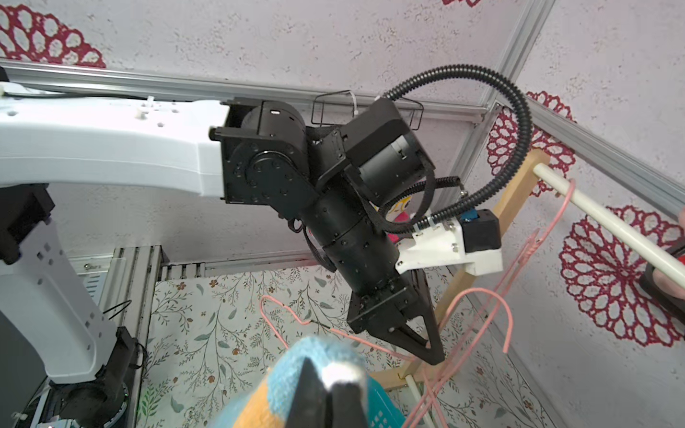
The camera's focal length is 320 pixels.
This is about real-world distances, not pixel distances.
Euclidean distance point (145, 274) to point (372, 187):
24.2 inches
point (391, 193) depth value:
10.5 inches
more distant of point (449, 166) / point (372, 187):
point (449, 166)
point (597, 29) → point (319, 213) length:
24.5 inches
estimated depth of point (145, 274):
26.2 inches
point (597, 29) z distance from camera:
22.2 inches
greater camera distance (point (74, 52), point (319, 213)):
point (74, 52)
